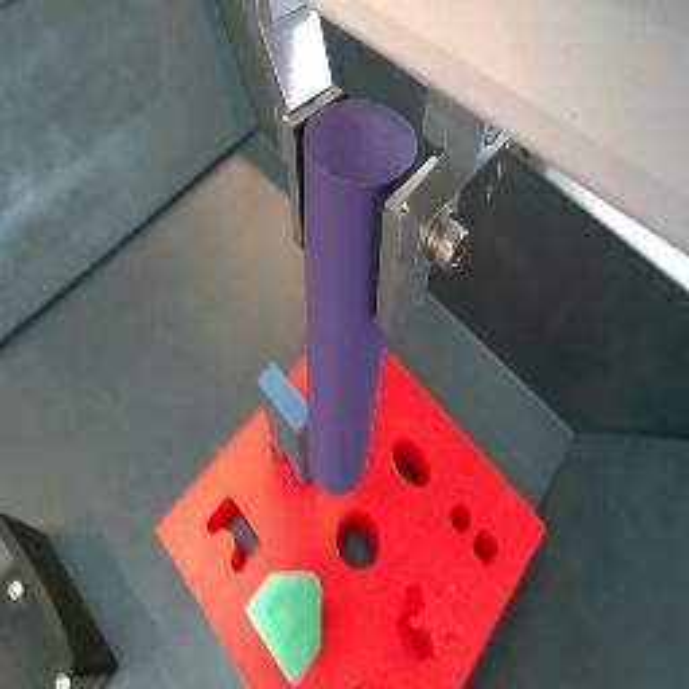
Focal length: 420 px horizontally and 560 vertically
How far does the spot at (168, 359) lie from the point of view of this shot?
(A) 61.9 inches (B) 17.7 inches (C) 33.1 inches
(B) 17.7 inches
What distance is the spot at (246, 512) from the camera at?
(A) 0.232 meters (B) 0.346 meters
(B) 0.346 meters
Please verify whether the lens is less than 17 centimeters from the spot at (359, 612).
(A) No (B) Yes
(A) No
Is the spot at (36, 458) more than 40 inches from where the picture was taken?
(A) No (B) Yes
(A) No
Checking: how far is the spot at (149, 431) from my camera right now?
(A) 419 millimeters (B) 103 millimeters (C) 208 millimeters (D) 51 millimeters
(A) 419 millimeters
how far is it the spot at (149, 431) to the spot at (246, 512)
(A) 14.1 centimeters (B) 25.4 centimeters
(A) 14.1 centimeters
